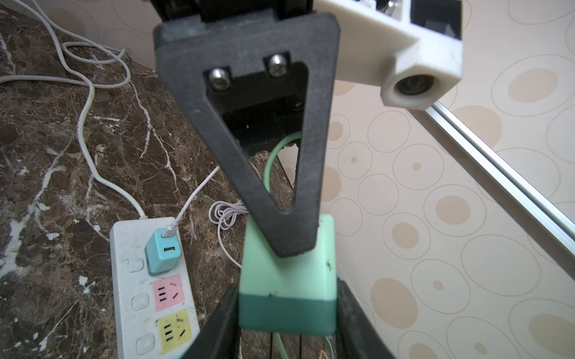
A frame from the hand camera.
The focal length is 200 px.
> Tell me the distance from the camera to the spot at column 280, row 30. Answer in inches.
About 2.7in from the camera.
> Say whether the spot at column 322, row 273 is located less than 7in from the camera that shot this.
yes
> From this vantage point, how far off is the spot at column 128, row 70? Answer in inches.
I'd estimate 17.6in.
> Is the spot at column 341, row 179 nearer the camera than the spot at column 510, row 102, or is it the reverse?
Going with the spot at column 510, row 102.
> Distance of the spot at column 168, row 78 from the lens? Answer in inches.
2.6in from the camera.
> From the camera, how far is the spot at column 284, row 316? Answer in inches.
Roughly 3.2in from the viewpoint.
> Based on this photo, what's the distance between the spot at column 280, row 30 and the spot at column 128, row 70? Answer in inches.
Estimated: 21.5in.
